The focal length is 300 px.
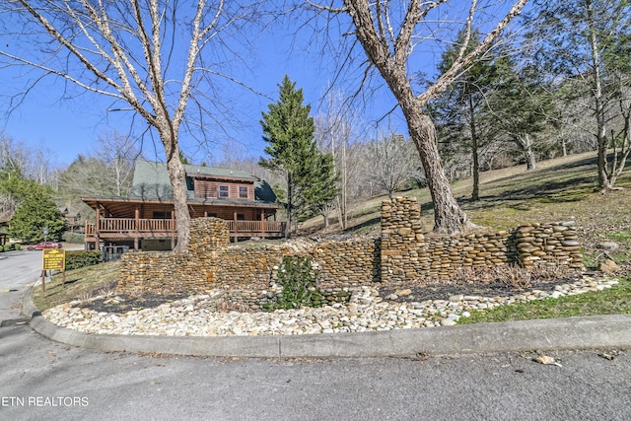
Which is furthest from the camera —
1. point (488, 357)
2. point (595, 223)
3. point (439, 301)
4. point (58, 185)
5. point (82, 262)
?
point (58, 185)

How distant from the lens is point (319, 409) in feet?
7.76

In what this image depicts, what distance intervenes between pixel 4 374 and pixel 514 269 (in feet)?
24.7

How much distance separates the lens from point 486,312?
374 centimetres

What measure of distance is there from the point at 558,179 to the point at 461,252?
16.1 metres

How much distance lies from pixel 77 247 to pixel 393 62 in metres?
37.3

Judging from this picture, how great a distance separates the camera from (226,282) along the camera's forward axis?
7.44 metres

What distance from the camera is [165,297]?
21.7ft

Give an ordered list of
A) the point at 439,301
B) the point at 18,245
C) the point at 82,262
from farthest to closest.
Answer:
the point at 18,245 > the point at 82,262 > the point at 439,301

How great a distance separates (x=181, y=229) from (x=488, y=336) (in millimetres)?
7925

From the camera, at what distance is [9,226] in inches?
1357

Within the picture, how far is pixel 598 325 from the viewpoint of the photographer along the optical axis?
300 centimetres

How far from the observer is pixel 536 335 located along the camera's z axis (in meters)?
3.02

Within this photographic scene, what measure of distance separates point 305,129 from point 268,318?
1817 centimetres

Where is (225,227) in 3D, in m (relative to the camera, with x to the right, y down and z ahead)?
(-2.44, 0.45, 8.03)

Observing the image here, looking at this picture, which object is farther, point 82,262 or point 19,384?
point 82,262

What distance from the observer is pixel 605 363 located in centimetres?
263

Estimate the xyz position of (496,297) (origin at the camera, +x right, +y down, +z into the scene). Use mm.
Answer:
(2604, 1249, 4277)

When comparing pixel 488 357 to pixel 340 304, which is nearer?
pixel 488 357

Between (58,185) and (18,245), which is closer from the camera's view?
(18,245)

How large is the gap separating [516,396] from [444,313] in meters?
1.61

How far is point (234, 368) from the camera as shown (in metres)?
3.26

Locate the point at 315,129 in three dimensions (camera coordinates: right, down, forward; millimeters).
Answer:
(37, -6041, 22203)
